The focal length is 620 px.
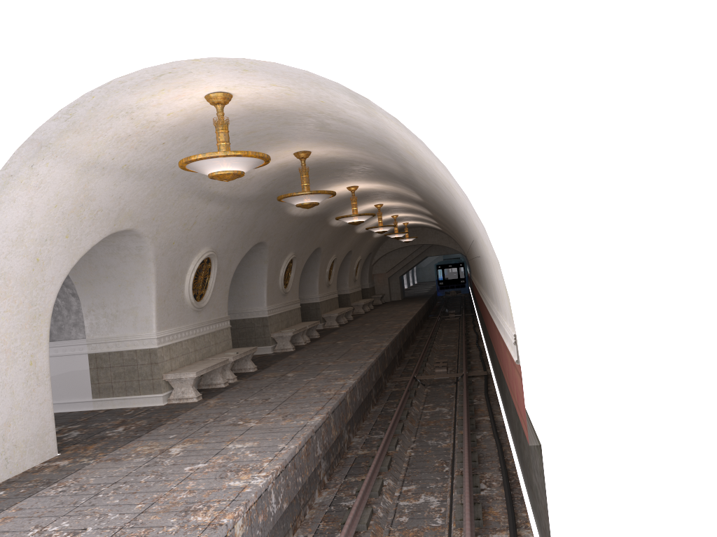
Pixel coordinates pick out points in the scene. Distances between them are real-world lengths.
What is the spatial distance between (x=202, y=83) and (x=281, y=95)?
2.94ft

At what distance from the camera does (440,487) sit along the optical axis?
8.47 metres

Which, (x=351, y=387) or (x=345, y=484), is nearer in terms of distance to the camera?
(x=345, y=484)

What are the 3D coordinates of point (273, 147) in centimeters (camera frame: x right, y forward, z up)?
(-134, 980, 191)

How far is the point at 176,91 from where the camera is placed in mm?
6521

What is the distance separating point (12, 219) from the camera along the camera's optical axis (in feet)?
21.8

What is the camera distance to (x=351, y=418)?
1099cm

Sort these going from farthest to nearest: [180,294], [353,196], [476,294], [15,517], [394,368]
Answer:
[476,294], [394,368], [353,196], [180,294], [15,517]

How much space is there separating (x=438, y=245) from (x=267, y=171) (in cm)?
2425

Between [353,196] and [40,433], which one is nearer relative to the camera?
[40,433]

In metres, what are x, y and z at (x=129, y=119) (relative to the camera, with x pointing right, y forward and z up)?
(-2.50, 6.80, 1.64)

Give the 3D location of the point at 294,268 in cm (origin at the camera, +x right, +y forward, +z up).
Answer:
(-190, 1845, 1)

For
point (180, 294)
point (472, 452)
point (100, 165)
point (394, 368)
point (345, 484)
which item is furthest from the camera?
point (394, 368)

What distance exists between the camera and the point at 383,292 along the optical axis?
3622 centimetres

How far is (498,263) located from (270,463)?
10.3ft

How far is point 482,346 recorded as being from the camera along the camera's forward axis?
825 inches

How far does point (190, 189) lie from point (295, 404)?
3.72 metres

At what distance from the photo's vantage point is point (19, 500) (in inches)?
240

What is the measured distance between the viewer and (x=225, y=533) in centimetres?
491

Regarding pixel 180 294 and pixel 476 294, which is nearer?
pixel 180 294

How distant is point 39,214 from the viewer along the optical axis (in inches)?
275

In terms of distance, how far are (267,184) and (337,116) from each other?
481 cm

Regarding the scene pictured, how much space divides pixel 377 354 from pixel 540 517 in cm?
820
